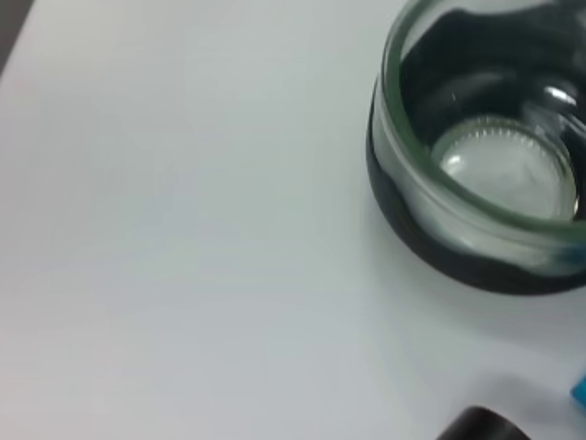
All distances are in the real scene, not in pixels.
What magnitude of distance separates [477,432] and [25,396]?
0.339 ft

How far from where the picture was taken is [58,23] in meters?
0.277

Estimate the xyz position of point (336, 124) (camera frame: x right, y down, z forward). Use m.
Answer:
(0.012, -0.026, 0.268)

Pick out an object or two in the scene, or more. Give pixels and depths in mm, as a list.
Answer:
- white table (191, 230): 253 mm
- teacup (545, 131): 267 mm

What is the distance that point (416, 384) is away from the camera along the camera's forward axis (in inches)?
9.41

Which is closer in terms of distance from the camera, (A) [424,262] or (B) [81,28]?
(A) [424,262]

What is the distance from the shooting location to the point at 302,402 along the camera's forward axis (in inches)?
9.29

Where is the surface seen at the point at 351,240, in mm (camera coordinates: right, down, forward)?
(15, 5, 254)

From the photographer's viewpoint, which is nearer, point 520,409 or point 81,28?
point 520,409

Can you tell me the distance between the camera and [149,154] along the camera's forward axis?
0.262 m

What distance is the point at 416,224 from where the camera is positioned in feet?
0.743

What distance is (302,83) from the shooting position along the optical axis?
273 mm

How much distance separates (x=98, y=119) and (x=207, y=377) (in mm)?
76

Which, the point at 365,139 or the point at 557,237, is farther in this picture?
the point at 365,139

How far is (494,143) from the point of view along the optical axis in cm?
26.7

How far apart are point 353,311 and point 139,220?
0.192 feet

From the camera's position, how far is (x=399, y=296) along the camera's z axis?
248mm

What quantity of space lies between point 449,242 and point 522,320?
0.129 ft
